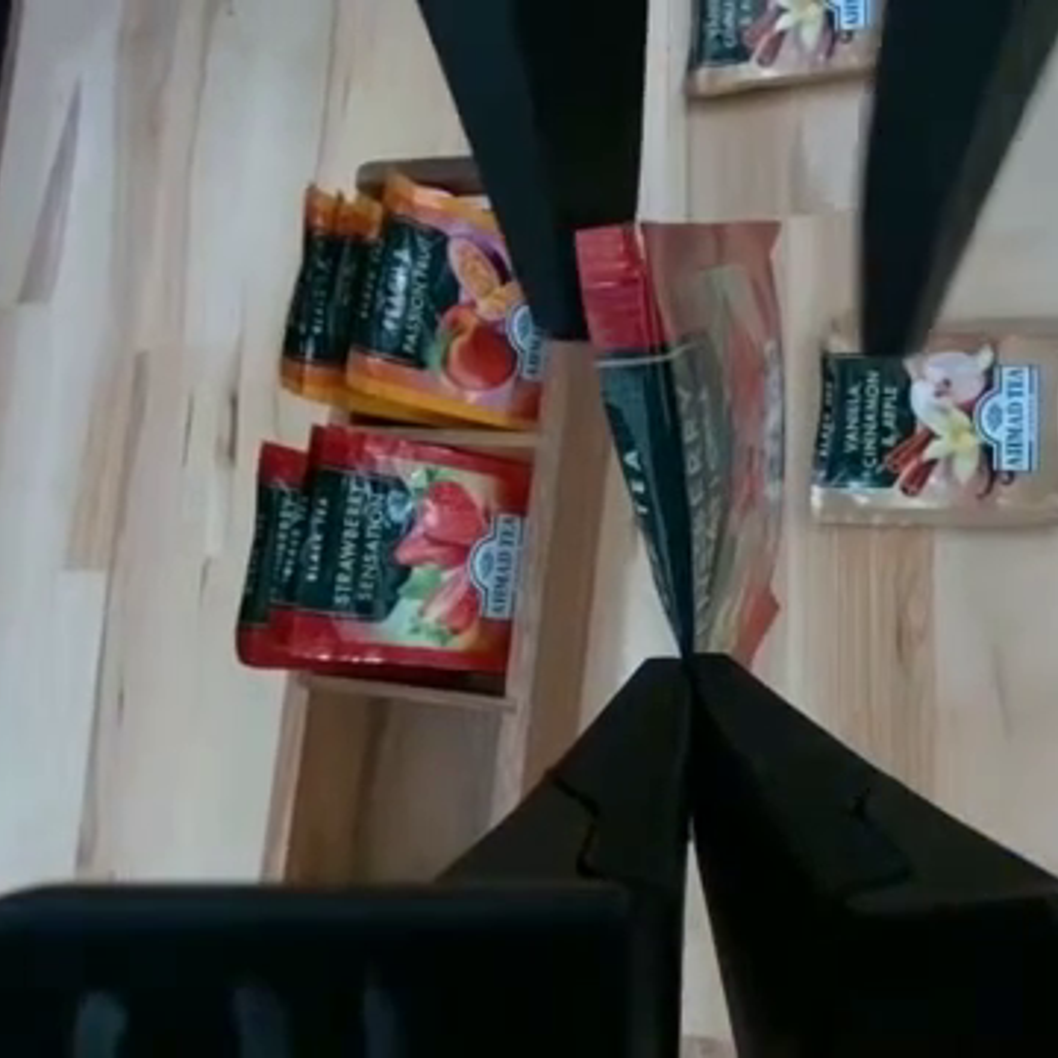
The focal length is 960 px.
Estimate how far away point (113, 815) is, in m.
0.35
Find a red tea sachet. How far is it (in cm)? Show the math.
Pixel: (412, 504)
Endpoints: (395, 665), (424, 444)
Apparent span = sqrt((424 - 395)^2 + (665 - 444)^2) = 223 px
Physical span: about 6.5 cm
Distance = focal length * physical span / apparent span = 960 * 6.5 / 223 = 28.0 cm
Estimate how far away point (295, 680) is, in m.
0.28
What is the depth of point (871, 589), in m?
0.29
